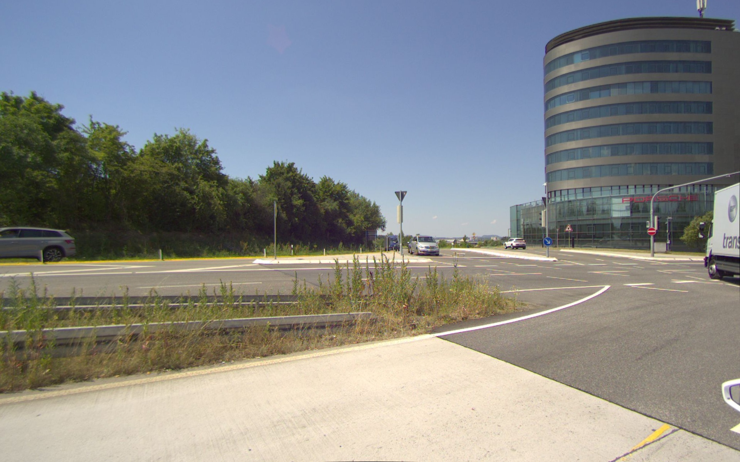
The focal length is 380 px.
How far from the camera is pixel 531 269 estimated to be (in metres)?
16.5

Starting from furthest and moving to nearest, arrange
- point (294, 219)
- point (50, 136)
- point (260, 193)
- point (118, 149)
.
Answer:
point (294, 219), point (260, 193), point (118, 149), point (50, 136)

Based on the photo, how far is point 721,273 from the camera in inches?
667

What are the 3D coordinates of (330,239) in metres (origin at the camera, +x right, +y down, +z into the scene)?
(-6.17, 0.82, 55.33)

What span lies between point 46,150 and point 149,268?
16688 millimetres

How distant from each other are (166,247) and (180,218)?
4.99m

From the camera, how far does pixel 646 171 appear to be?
223ft

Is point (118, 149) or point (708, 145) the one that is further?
point (708, 145)

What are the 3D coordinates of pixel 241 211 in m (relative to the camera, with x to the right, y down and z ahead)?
(-13.76, -2.19, 39.72)

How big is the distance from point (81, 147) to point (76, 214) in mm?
5009

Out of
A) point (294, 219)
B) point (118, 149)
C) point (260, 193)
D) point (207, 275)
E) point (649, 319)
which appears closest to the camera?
point (649, 319)

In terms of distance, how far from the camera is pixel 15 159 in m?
21.1

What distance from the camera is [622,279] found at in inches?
538

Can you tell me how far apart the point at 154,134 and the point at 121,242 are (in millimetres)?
11862

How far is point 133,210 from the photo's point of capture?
2936 centimetres

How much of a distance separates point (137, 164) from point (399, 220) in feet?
59.9

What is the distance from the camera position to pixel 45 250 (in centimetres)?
1811

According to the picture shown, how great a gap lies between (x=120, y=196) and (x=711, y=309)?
3270cm

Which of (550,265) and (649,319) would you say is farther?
(550,265)

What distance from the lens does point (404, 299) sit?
7.53 metres

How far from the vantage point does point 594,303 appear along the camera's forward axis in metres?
8.60

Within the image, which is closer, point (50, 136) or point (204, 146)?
point (50, 136)

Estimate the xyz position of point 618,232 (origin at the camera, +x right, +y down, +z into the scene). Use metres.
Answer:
(38.99, -0.15, 60.36)
